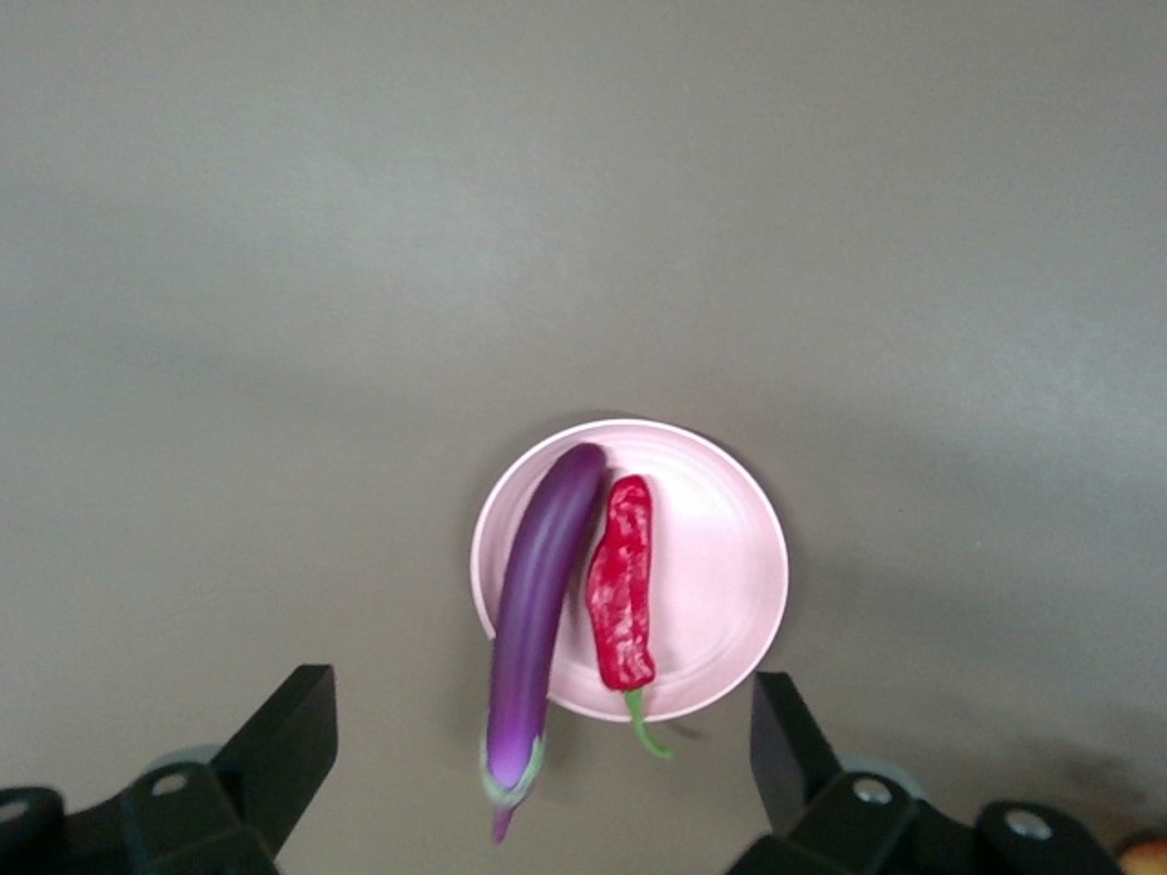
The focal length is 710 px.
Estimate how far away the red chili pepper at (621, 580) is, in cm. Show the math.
Physical size ≈ 15.5 cm
Endpoints: (614, 486), (633, 726)
Apparent size = √((633 − 614)² + (726 − 486)²) = 241 px
Distance = focal length × physical size / apparent size = 710 × 15.5 / 241 = 45.7 cm
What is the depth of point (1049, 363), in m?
0.421
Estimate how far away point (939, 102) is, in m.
0.404
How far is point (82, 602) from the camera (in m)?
0.527
